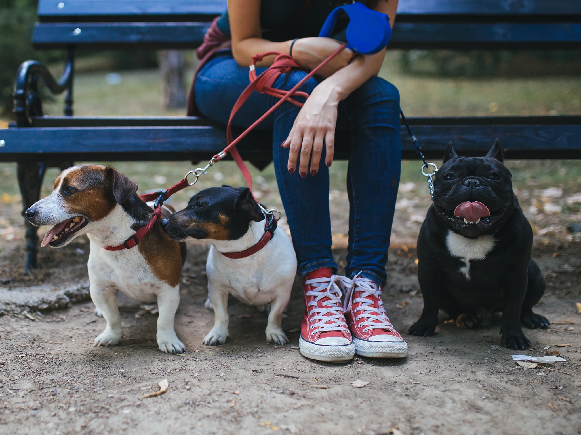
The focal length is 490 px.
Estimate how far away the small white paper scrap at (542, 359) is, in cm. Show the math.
Edge pixels: (512, 358), (565, 360)
True span ≈ 22.1 cm
Span in the image = √((565 - 512)² + (360 - 358)²) = 53 px
Depth = focal length × true span / span in the image = 490 × 22.1 / 53 = 204.3 cm
